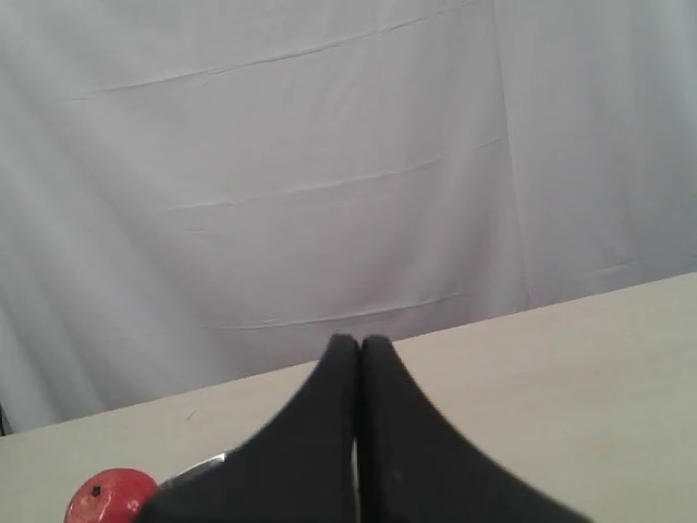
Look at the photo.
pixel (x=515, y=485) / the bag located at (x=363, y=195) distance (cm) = Bag not found.
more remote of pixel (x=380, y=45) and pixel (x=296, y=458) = pixel (x=380, y=45)
